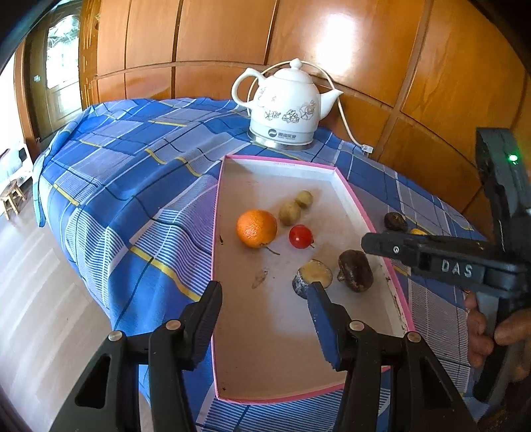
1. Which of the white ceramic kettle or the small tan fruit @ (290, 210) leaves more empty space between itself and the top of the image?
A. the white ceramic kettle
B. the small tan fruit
B.
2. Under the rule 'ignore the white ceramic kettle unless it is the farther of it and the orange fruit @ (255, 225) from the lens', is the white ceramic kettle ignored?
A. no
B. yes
A.
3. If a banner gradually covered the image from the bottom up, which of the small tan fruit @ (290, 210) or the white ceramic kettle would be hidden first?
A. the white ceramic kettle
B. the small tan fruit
B.
